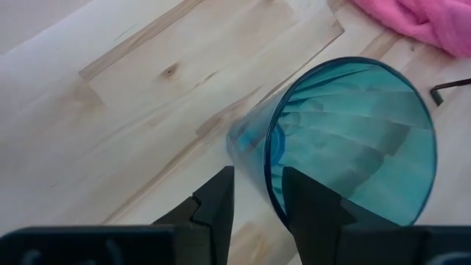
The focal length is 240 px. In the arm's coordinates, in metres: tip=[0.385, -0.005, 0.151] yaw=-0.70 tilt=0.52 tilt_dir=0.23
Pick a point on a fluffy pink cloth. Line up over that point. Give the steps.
Fluffy pink cloth: at (434, 20)
Spot straight below the gripper: (203, 161)
Error right in the image ~ 0.279 m
Error up in the image ~ 0.171 m
Image right, in the arm's axes = (cos(yaw), sin(yaw)) = (cos(-0.70), sin(-0.70)) = (0.765, -0.644)
Image up, in the arm's axes = (-sin(yaw), cos(yaw)) = (0.644, 0.765)
Move = error right * image right + error up * image up = 0.279 * (0.765, -0.644) + 0.171 * (0.644, 0.765) = (0.324, -0.049) m
Goal = tip + move = (0.385, -0.005) + (0.324, -0.049) = (0.709, -0.054) m
Distance to move = sqrt(0.324**2 + (-0.049)**2) = 0.328 m
Lined up before the move (within 0.02 m)? 0.328 >= 0.02, so no
